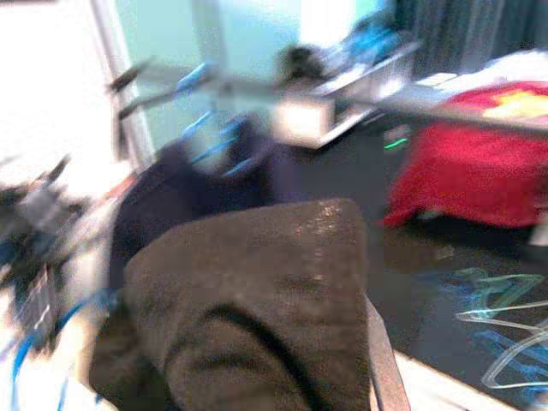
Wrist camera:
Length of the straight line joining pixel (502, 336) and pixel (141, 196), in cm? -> Straight line: 110.2 cm.
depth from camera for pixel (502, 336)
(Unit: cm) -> Looks like 102.2 cm.
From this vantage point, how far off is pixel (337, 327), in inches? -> Somewhere near 3.0 in.
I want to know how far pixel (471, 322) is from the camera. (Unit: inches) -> About 42.2 in.
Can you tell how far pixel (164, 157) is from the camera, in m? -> 0.484 m or so.
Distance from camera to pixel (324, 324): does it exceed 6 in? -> no
